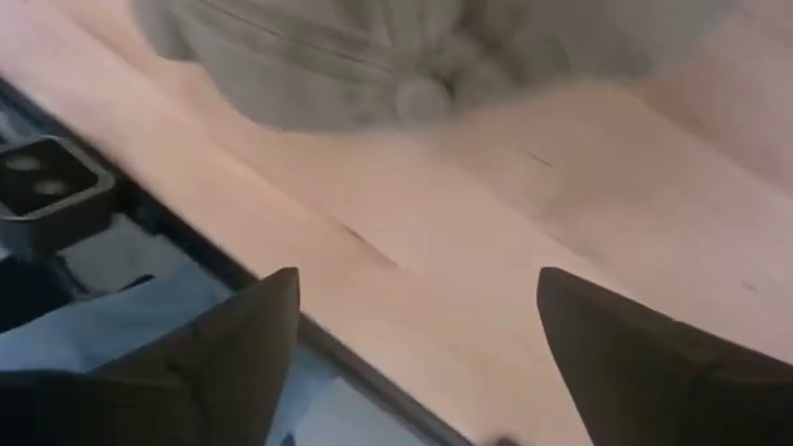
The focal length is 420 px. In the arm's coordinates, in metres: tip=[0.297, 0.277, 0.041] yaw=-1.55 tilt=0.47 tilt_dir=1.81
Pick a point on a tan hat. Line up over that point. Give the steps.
Tan hat: pixel (331, 52)
Going straight down, the gripper lands at: (478, 207)
Offset right in the image ≈ -0.040 m
Offset up in the image ≈ 0.054 m
Image right, in the arm's axes = (cos(yaw), sin(yaw)) = (cos(-1.55), sin(-1.55)) = (0.021, -1.000)
Image up, in the arm's axes = (-sin(yaw), cos(yaw)) = (1.000, 0.021)
Move = offset right · image right + offset up · image up = -0.040 · (0.021, -1.000) + 0.054 · (1.000, 0.021) = (0.053, 0.041) m
Goal = tip + move = (0.297, 0.277) + (0.053, 0.041) = (0.350, 0.318) m
Distance to move = √(0.053² + 0.041²) = 0.067 m
Lined up to begin with (within 0.02 m)? 0.067 ≥ 0.02, so no
